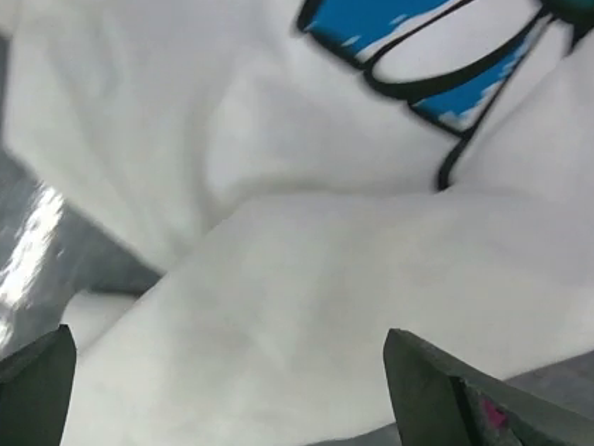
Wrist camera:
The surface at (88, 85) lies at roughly 23.4 cm from the camera.
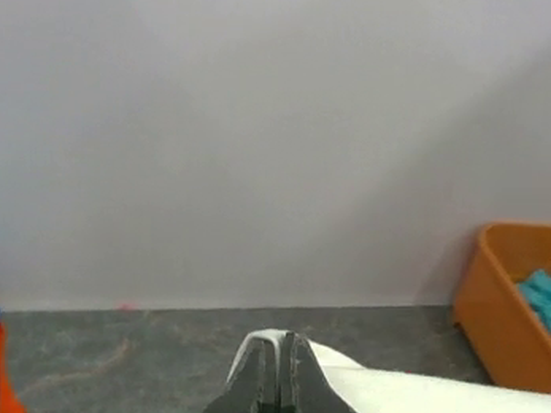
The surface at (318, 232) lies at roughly 91.2 cm from the camera.
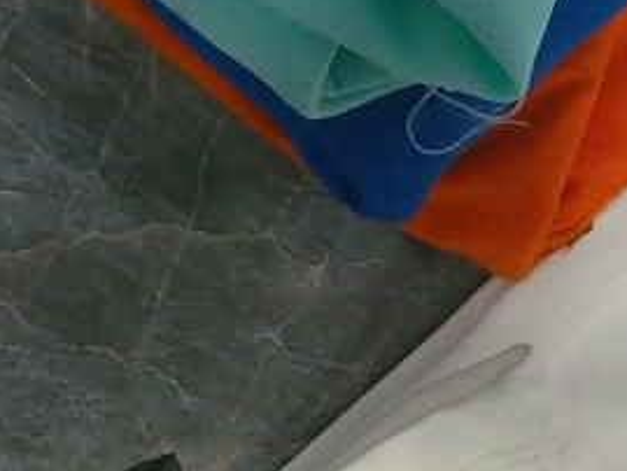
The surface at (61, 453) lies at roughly 17.1 cm from the camera.
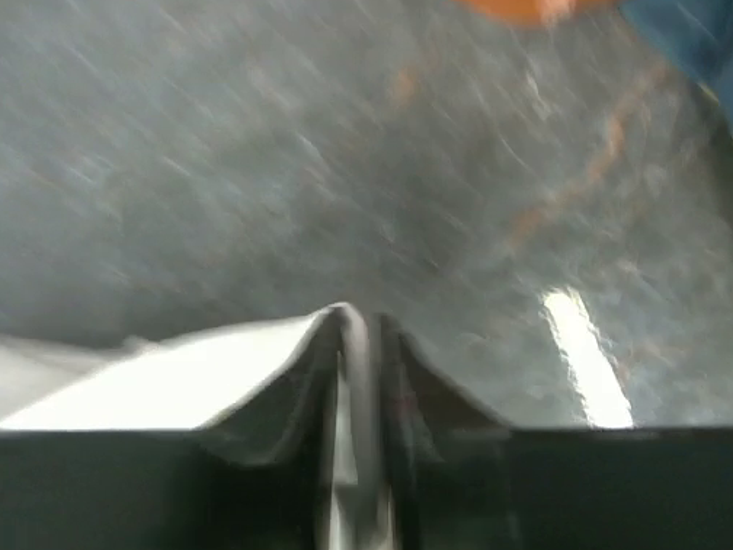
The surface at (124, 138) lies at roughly 35.0 cm from the camera.
